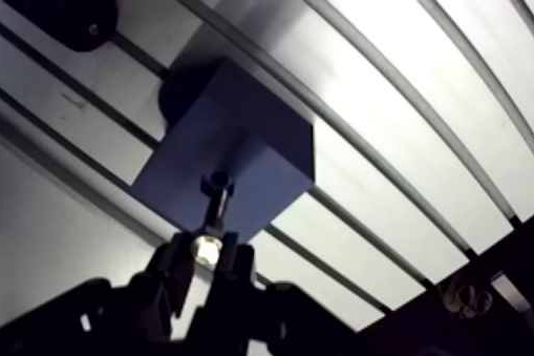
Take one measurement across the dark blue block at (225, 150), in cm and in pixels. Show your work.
Actual size ≈ 9.8 cm
Opposite edges: (173, 221), (270, 91)
Apparent size = √((270 - 173)² + (221 - 91)²) = 162 px
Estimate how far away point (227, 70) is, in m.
0.225
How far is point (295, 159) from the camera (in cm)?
21.2
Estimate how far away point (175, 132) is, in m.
0.198
